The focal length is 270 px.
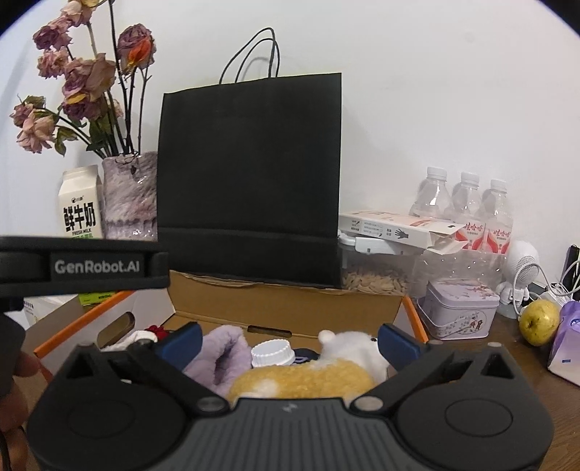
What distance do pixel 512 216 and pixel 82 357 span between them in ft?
1.89

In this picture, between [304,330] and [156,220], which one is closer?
[304,330]

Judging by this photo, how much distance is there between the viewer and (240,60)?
364mm

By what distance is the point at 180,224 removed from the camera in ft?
1.16

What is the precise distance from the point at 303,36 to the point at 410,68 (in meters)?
0.19

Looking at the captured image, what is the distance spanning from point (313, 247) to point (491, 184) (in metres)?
0.33

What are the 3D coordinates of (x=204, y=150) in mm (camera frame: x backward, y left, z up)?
(-317, 111, 143)

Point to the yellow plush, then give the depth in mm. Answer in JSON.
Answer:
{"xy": [305, 380], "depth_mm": 151}

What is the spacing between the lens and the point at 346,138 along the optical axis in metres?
0.39

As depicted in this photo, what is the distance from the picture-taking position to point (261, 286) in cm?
32.5

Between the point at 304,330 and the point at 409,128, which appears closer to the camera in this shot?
the point at 304,330

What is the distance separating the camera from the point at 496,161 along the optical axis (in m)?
0.35

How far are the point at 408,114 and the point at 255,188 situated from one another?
0.28 m

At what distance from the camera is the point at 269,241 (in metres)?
0.34

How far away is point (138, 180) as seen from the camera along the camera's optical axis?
1.114 ft

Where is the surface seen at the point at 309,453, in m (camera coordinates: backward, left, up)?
(-0.041, -0.004, -0.036)

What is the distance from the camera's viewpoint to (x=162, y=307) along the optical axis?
1.130 ft

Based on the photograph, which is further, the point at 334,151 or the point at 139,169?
the point at 139,169
